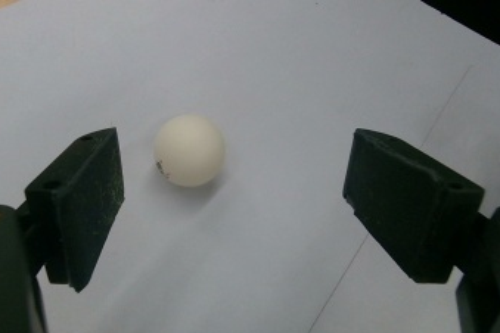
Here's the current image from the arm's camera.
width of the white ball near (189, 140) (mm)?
Maybe 37 millimeters.
